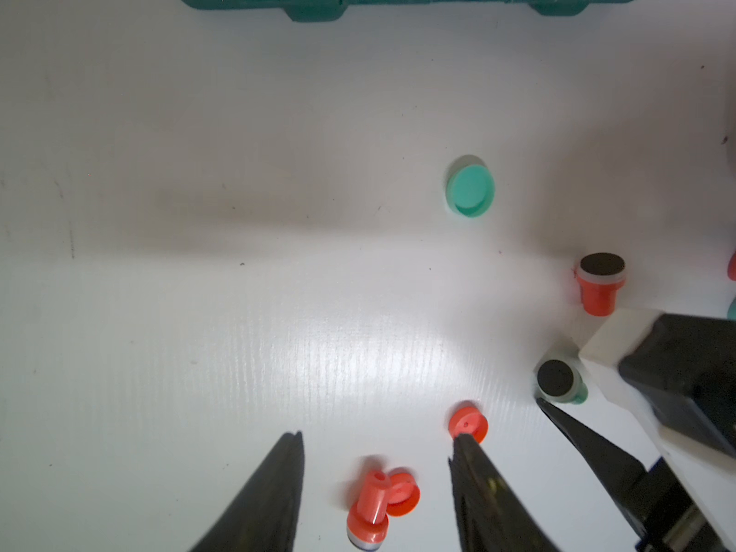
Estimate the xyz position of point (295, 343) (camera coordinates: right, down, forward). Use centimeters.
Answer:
(-4.0, 3.5, 17.2)

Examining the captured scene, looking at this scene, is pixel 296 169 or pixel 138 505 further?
pixel 138 505

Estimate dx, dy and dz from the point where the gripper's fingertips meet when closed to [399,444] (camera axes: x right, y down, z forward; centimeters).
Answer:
(1.8, 5.4, 10.9)

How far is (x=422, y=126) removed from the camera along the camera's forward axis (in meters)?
0.16

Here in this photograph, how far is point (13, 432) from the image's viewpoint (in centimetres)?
15.2

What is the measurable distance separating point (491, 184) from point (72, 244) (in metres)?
0.20

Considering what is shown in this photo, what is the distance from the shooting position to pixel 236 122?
142 millimetres

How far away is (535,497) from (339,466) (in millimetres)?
173

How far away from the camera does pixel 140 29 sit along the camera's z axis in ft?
0.42

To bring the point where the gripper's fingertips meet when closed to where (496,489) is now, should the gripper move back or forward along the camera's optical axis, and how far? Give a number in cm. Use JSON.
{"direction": "back", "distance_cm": 2.6}

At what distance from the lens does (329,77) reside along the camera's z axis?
14.6 cm

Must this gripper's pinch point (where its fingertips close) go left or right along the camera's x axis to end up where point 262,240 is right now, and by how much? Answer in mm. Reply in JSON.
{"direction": "left", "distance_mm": 56}

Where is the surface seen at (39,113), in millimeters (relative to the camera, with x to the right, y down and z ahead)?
(-131, -61, 127)

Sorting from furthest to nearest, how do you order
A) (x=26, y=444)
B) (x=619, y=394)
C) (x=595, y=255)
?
(x=595, y=255)
(x=26, y=444)
(x=619, y=394)

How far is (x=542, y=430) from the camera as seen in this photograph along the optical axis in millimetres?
231

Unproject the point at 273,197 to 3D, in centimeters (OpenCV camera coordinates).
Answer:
(-4.6, -3.6, 15.3)

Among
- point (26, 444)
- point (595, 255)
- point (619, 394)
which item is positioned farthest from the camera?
point (595, 255)

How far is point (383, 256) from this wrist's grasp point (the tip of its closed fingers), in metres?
0.10

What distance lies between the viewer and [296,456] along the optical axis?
0.292 feet

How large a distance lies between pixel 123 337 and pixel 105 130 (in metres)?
0.09

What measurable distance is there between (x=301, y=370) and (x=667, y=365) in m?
0.16

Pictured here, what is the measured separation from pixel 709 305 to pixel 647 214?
113 mm

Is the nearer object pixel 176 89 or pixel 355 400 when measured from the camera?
pixel 176 89

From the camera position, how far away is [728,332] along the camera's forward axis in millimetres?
102

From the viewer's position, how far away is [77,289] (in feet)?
0.47

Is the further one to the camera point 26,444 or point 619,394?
point 26,444

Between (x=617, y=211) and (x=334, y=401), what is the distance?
0.22m
